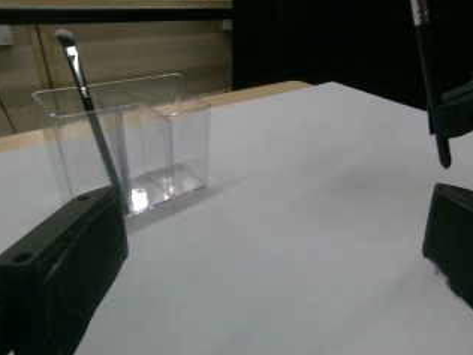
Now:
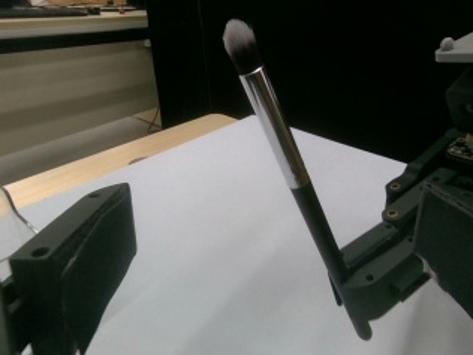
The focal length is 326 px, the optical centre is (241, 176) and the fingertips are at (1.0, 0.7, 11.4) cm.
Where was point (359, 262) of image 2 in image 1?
[451, 99]
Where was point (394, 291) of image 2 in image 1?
out of view
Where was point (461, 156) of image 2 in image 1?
out of view
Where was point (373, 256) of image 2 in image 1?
[460, 96]
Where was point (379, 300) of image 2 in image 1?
[462, 121]
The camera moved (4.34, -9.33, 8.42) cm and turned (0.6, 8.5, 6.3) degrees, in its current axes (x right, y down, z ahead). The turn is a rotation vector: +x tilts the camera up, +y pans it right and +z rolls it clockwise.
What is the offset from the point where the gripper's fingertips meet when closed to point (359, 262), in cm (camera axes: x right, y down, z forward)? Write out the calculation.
Same point in image 1: (451, 99)
Lens distortion: small
Without the rotation = (451, 99) rotated by (-0.6, -8.5, -6.3) degrees = (379, 90)
Parallax in y = 90 - 262 = -172 px
Pixels from centre = 90 - 176 = -86 px
Depth = (focal length · move down - pixels from centre · move ahead) / parallax = (326 · (-9.33) - (-86) · 8.42) / (-172) = (-3041.58 - (-724.12)) / (-172) = -2317.46 / (-172) = 13.5 cm
Right of the camera = (x - centre x) · depth / focal length = (359 - 241) · 13.5 / 326 = 4.9 cm
Down from the camera = (y - centre y) · depth / focal length = (262 - 176) · 13.5 / 326 = 3.6 cm
From the fingertips = (right, down, depth) - fingertips = (4.9, 3.6, 13.5) - (1.0, 0.7, 11.4) = (3.9, 2.9, 2.1) cm
If I closed now, would that point be between the fingertips? no
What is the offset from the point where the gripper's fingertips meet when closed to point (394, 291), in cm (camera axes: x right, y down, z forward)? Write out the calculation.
Same point in image 1: out of view, so can't triangulate
Estimated depth ≈ 13.4 cm
Right of the camera = (x - centre x) · depth / focal length = (394 - 241) · 13.4 / 326 = 6.3 cm
Down from the camera = (y - centre y) · depth / focal length = (291 - 176) · 13.4 / 326 = 4.7 cm
From the fingertips = (right, down, depth) - fingertips = (6.3, 4.7, 13.4) - (1.0, 0.7, 11.4) = (5.3, 4.0, 2.0) cm
If I closed now, would that point be between the fingertips? no
